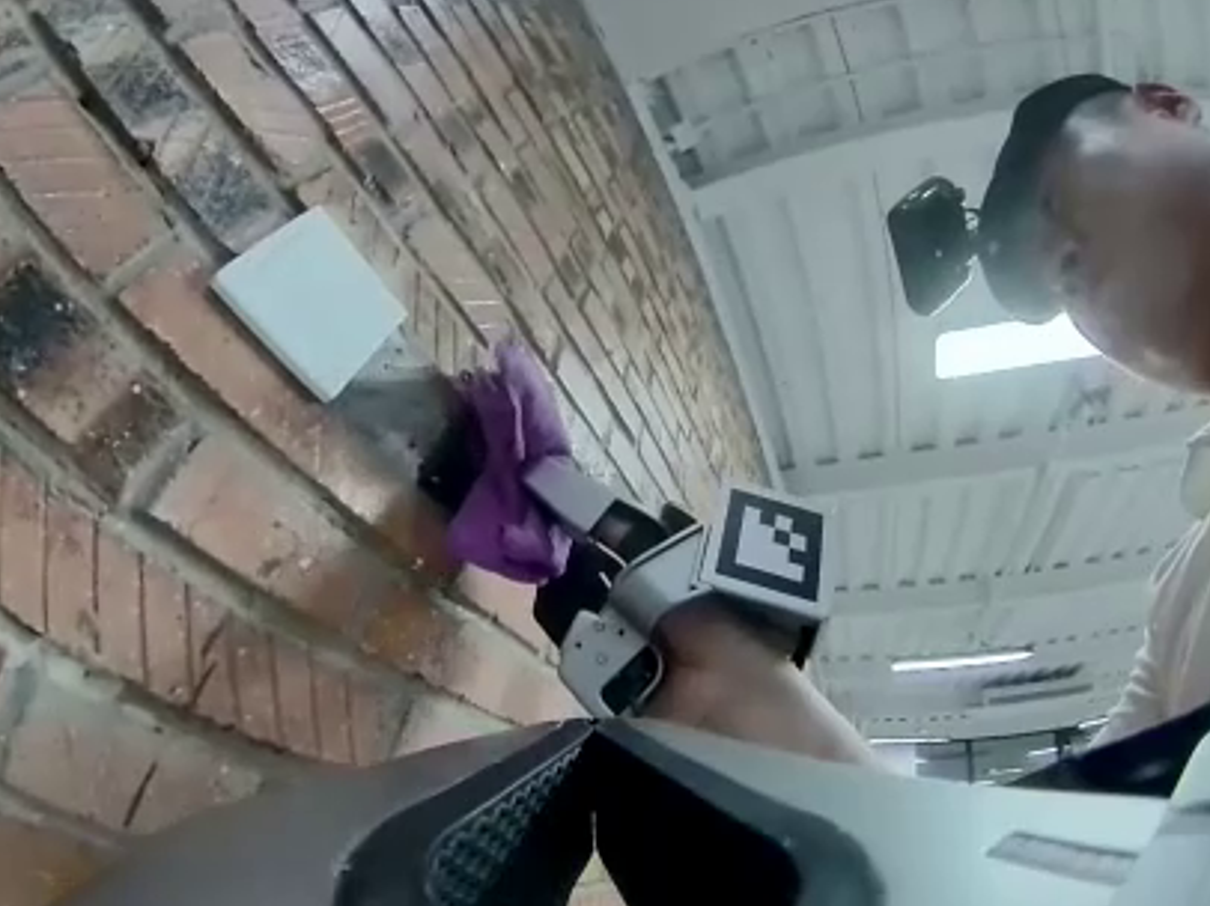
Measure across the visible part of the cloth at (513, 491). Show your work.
Physical size ≈ 14.5 cm
Endpoints: (505, 576), (527, 354)
Size in the image = √((527 − 505)² + (576 − 354)²) = 223 px
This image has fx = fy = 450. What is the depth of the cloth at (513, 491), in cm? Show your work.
Depth = focal length × physical size / size in the image = 450 × 14.5 / 223 = 29.3 cm
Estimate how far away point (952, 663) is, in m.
2.498
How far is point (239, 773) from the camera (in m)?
0.159
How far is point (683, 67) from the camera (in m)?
1.015
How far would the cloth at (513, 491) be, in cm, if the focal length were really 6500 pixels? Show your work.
Depth = focal length × physical size / size in the image = 6500 × 14.5 / 223 = 422.6 cm
